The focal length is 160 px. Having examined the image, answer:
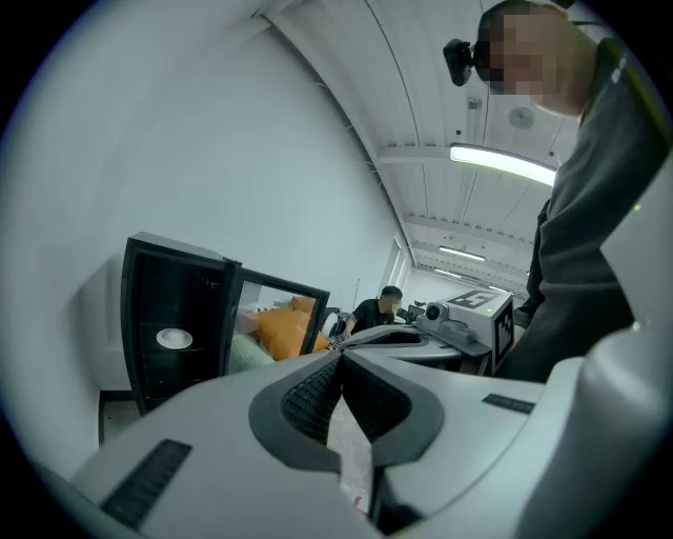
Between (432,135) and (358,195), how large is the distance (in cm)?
117.3

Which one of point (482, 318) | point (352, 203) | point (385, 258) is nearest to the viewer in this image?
point (482, 318)

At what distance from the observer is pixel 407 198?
2774 mm

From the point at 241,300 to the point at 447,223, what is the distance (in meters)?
3.739

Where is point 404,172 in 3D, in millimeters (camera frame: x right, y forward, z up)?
(1015, 2114, 1524)

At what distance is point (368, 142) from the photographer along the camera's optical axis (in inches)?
62.14

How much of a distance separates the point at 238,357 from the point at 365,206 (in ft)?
7.433

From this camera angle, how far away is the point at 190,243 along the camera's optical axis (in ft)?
2.423

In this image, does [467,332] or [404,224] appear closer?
[467,332]

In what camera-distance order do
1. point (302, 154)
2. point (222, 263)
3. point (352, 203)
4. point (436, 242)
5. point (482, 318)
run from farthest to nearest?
point (436, 242) > point (352, 203) > point (302, 154) > point (222, 263) > point (482, 318)

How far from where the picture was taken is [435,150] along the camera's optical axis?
4.628 feet

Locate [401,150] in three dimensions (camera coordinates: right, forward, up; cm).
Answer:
(78.9, 163.6, 152.1)

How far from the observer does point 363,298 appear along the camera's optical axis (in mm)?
2937

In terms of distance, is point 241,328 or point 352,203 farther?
point 352,203

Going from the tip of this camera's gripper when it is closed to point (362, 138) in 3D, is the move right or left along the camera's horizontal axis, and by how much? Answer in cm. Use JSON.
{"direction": "right", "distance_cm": 27.4}

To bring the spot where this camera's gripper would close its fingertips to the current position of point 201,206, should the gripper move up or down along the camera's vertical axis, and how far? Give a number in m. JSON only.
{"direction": "up", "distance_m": 0.434}

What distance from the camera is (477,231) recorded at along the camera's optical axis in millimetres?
2561

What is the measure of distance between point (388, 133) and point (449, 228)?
2336mm

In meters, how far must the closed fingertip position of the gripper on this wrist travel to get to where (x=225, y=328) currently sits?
0.584

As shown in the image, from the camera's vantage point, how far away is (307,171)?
4.205 ft

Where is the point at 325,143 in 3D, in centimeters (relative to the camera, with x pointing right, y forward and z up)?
(-12.8, 132.9, 126.6)

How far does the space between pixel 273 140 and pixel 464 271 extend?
220.35 inches

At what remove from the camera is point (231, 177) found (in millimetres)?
821

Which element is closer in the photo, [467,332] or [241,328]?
[467,332]

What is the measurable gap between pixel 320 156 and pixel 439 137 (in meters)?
1.356

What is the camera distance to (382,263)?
3270 mm

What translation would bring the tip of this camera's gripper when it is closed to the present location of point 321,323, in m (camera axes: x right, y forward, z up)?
(-0.080, 0.538, -0.169)
